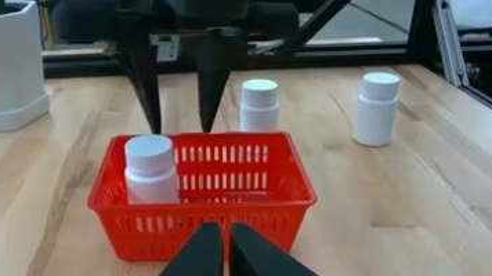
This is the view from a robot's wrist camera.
the red basket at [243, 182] left/right from fingers	Right 42 mm
the white-capped bottle at [259, 106] left/right from fingers	Right 63 mm
fingers to the white-capped bottle at [259, 106] forward along the approach axis	348 mm
